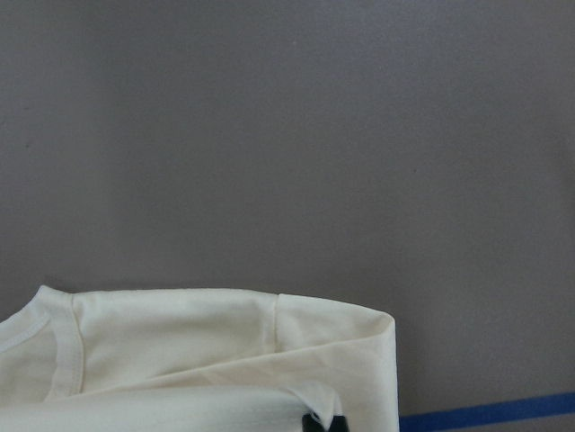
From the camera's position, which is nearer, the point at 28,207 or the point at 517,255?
the point at 517,255

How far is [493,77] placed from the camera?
0.20m

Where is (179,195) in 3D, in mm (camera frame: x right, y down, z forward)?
(-59, -10, 223)

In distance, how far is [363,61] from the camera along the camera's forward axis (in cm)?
20.5

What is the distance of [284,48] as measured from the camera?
8.32 inches

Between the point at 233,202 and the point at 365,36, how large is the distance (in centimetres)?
10.6

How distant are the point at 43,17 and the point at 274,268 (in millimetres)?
193

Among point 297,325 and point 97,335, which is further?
point 97,335

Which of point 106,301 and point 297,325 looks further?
point 106,301

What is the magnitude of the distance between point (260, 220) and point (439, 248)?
90 mm

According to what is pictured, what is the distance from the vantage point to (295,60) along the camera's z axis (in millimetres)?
210

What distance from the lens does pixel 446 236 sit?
20.1 centimetres

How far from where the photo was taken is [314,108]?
209 mm

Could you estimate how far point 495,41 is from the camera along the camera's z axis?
19.4 centimetres

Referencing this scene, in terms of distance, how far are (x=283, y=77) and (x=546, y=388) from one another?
19.7cm

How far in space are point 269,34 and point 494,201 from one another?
138mm

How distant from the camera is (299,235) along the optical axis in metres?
0.21

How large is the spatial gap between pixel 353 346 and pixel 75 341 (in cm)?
15.5

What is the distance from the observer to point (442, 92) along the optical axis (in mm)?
199

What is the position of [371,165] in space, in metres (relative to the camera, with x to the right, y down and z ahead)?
(0.041, -0.024, 0.205)

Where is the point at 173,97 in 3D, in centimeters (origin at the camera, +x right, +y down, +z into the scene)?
(-6.1, -6.3, 22.2)
